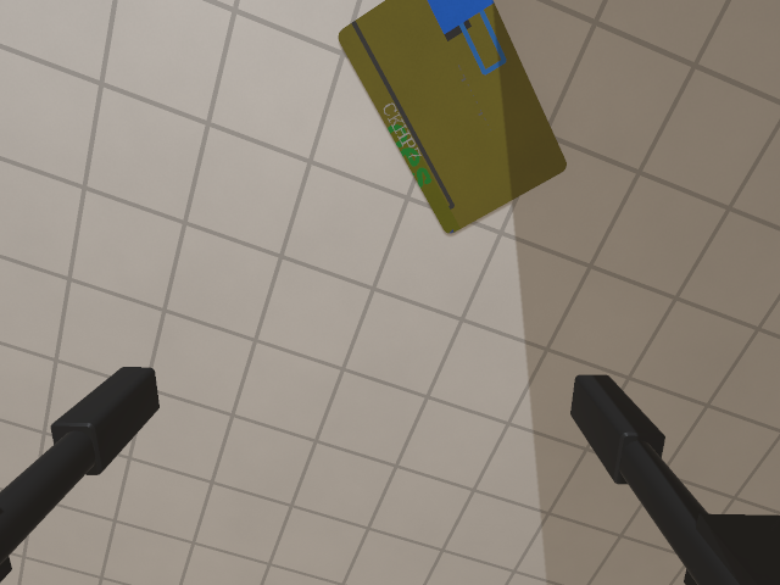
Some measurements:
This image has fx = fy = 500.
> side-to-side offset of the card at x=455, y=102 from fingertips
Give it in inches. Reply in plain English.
The lateral offset of the card at x=455, y=102 from the gripper fingertips is 1.2 inches right.
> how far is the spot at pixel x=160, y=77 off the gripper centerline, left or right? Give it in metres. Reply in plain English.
The left/right gap between the gripper fingers and the spot at pixel x=160, y=77 measures 0.080 metres left.
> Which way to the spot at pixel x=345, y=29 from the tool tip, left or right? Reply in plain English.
To line up with the spot at pixel x=345, y=29, the gripper must shift left.
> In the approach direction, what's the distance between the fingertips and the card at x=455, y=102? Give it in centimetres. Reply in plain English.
For the fingertips to be even with the card at x=455, y=102, the arm must advance 8.6 centimetres.
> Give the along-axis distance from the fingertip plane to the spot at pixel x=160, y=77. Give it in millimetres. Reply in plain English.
Along where the gripper points, the separation between its tips and the spot at pixel x=160, y=77 is 86 millimetres.
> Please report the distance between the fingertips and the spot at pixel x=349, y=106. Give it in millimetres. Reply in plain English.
Measured at the fingertips, my distance to the spot at pixel x=349, y=106 is 114 millimetres.
